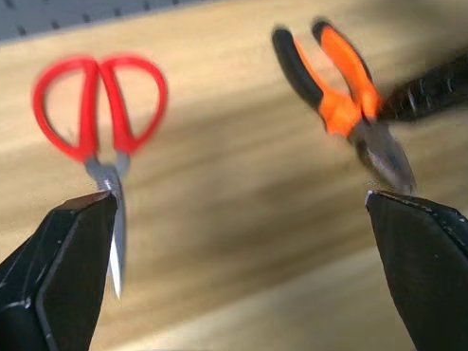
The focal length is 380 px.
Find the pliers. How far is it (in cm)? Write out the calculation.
Location: (349, 115)
Edges: (325, 124), (374, 86)
Size in the image = √((374 - 325)² + (124 - 86)²) = 62 px
True size ≈ 4.3 cm
Depth = focal length × true size / size in the image = 380 × 4.3 / 62 = 26.4 cm
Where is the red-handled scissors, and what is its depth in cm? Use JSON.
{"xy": [106, 175], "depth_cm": 22.2}
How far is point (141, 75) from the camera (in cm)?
26.5
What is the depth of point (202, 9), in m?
0.305
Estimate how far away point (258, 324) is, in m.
0.192
